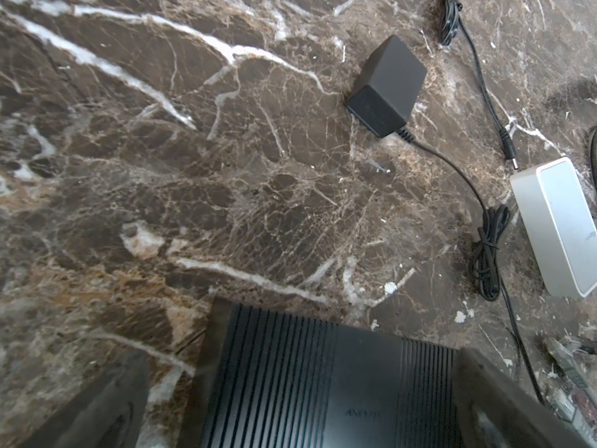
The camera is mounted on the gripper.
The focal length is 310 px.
> How far must the end effector travel sideways and vertically to aim directly at the plug located at (388, 83)?
right: 5.6 cm, up: 5.7 cm
> the white box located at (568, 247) less than 17 cm from the end effector fingertips
(Y/N)
N
> tcp to the plug located at (388, 83) along the approach axis, how far
13.2 cm
